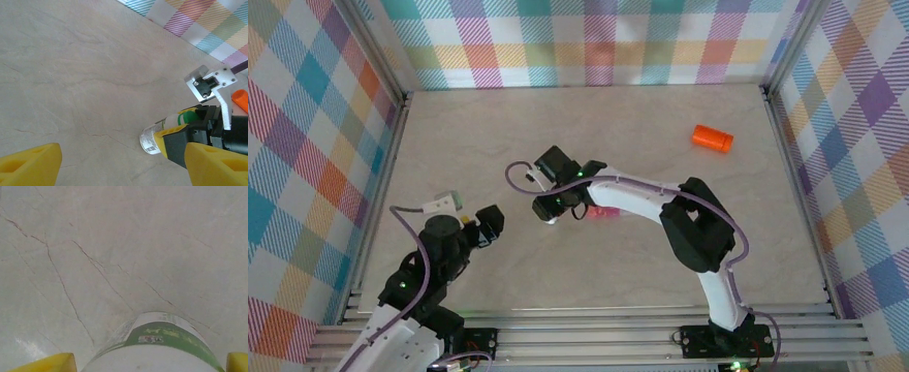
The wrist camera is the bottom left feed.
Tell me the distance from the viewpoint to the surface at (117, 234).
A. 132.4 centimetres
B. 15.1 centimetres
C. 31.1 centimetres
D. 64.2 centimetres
B
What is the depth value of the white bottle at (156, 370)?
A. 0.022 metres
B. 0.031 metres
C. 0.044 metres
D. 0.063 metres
D
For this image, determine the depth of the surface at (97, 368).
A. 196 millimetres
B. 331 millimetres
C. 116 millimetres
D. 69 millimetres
D
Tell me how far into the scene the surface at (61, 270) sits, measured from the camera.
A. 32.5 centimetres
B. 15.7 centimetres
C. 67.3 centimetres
B
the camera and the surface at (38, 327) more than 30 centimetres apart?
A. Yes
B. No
B
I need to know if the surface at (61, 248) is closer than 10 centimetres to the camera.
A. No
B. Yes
A
